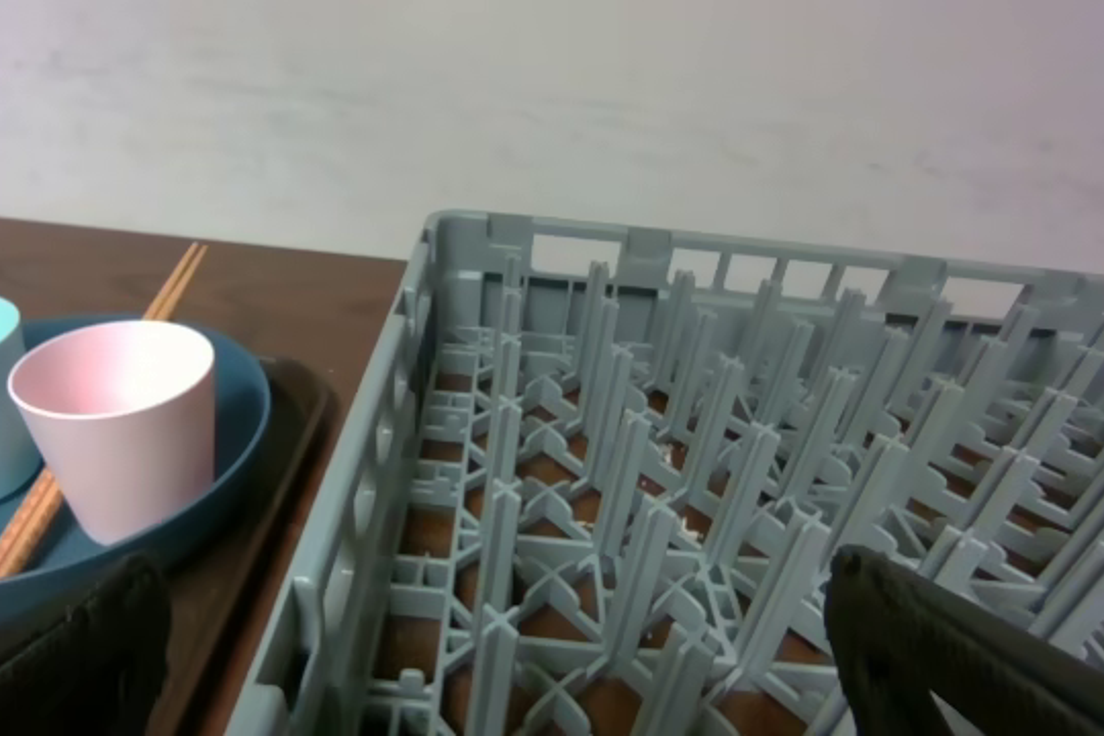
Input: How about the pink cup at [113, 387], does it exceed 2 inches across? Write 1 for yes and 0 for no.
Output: 1
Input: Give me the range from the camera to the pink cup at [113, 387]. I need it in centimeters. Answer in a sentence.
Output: The pink cup at [113, 387] appears at a camera distance of 31 centimeters.
